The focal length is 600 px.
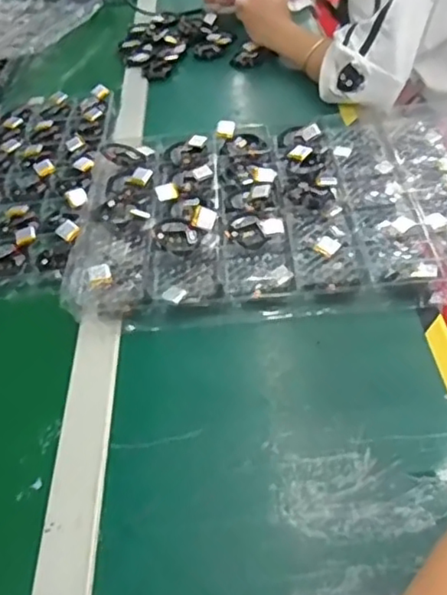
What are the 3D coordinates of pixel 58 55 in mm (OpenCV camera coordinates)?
(-358, -530, 1350)

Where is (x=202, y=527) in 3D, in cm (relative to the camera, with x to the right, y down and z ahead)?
(-1.4, 16.6, 43.2)

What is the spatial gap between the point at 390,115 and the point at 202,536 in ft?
2.17

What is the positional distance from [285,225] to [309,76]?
43.0cm

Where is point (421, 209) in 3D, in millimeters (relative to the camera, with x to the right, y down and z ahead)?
(213, -93, 635)

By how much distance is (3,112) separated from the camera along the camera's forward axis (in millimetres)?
966

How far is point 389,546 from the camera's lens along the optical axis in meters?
0.40

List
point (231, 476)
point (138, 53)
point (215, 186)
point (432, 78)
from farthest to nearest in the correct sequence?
point (138, 53) > point (432, 78) > point (215, 186) > point (231, 476)

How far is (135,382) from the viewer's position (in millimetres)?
531

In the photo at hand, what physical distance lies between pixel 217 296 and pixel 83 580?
0.27 meters

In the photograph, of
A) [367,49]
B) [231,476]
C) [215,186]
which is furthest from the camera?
[367,49]

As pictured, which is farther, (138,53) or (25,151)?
(138,53)

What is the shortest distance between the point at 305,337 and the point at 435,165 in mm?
301

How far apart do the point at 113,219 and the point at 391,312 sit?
0.31 metres

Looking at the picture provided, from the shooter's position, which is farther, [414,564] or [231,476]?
[231,476]

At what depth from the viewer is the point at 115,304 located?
0.58 m

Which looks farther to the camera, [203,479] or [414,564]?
[203,479]

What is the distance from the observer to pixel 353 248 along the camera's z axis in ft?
1.98

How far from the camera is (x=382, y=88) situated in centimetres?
83.7

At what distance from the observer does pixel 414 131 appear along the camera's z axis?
75.7cm

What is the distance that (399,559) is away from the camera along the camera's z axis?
39.3 cm

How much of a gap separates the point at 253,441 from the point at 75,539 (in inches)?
5.86

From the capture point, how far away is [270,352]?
53.8 cm
